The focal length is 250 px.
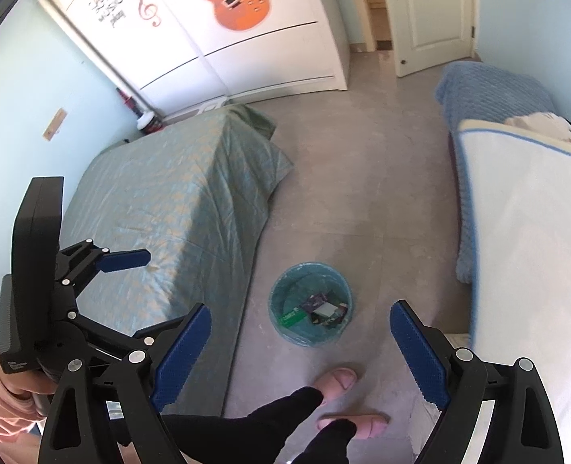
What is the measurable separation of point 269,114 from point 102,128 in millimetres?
1442

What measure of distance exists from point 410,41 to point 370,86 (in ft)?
1.380

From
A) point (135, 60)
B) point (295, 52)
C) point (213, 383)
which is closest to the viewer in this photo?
point (213, 383)

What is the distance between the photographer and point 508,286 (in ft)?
0.412

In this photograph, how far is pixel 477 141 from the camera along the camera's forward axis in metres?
0.174

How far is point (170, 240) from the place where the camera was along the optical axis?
0.692 metres

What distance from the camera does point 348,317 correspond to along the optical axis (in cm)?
59.9

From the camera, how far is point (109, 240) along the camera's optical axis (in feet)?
2.763

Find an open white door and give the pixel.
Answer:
(434,17)

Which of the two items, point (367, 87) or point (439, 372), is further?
point (367, 87)

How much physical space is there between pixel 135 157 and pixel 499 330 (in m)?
1.362

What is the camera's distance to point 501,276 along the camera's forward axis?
0.429 ft

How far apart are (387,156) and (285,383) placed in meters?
1.069

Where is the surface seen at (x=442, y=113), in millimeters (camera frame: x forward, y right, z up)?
(1029, 831, 655)

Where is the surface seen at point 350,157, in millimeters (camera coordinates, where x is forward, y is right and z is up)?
(1109, 303, 357)

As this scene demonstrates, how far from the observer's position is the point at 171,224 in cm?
71.7

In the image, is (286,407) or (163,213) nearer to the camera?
(286,407)

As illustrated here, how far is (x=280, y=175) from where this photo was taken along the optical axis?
3.643ft
